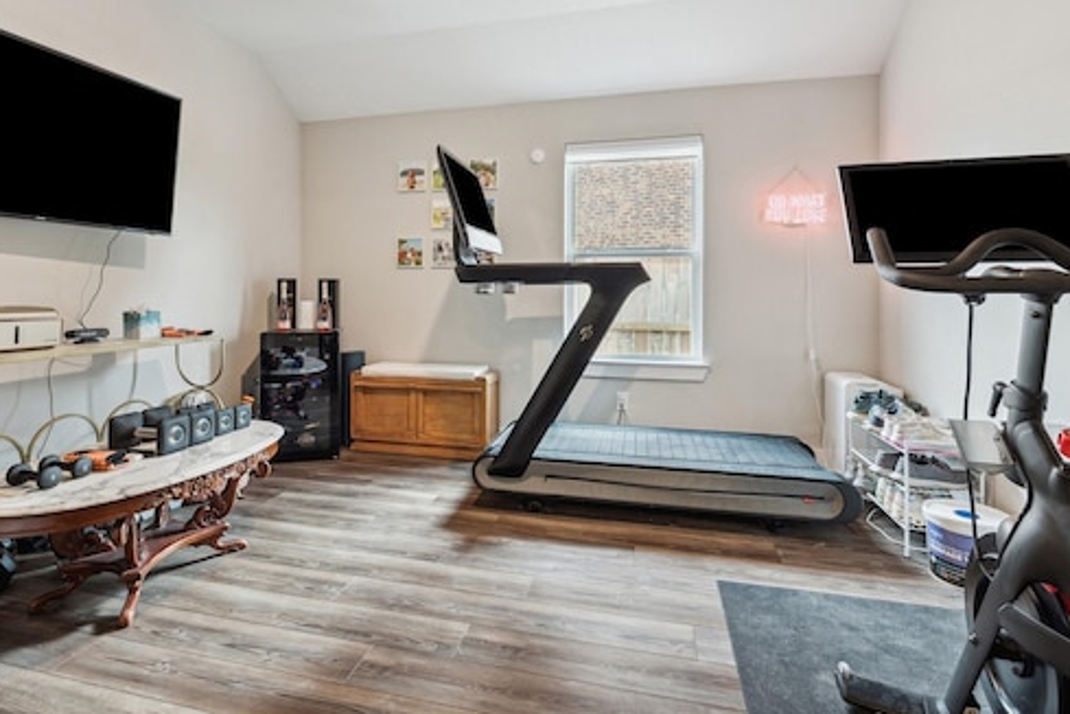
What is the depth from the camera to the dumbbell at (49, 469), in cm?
182.7
